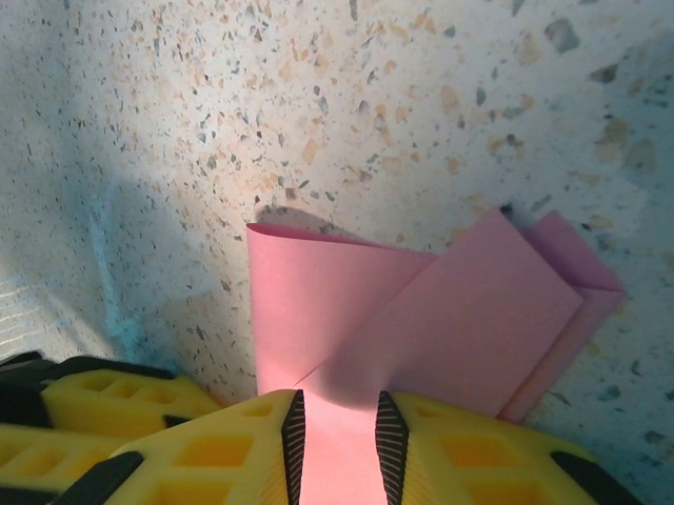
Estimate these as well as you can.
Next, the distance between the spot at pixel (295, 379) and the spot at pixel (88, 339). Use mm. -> 157 mm
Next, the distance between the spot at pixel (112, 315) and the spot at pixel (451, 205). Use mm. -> 165 mm
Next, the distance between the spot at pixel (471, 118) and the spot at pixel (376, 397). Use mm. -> 60 mm
